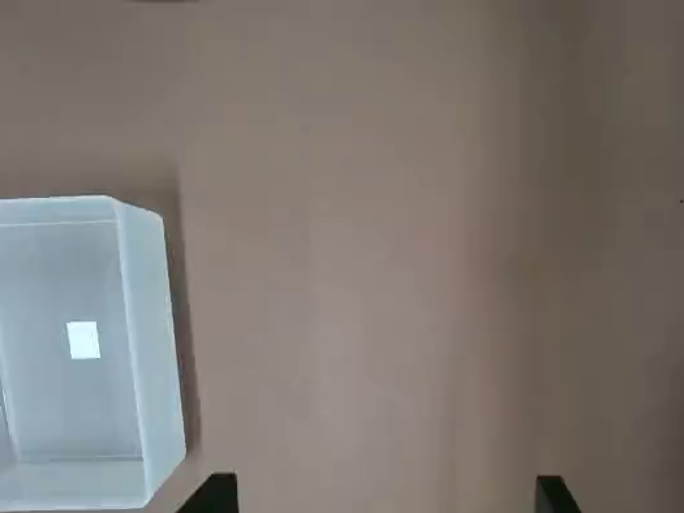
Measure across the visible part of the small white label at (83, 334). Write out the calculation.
True span ~ 4.5 cm
Edges: (83, 322), (83, 358)
Span in pixels = 358 - 322 = 36 px
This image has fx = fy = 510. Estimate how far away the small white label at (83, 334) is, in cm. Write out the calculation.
Depth = focal length * true span / span in pixels = 510 * 4.5 / 36 = 63.8 cm
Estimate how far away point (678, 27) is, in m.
0.55
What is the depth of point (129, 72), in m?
0.57
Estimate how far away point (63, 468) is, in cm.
61.9
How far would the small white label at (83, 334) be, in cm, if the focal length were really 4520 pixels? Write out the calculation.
Depth = focal length * true span / span in pixels = 4520 * 4.5 / 36 = 565.0 cm
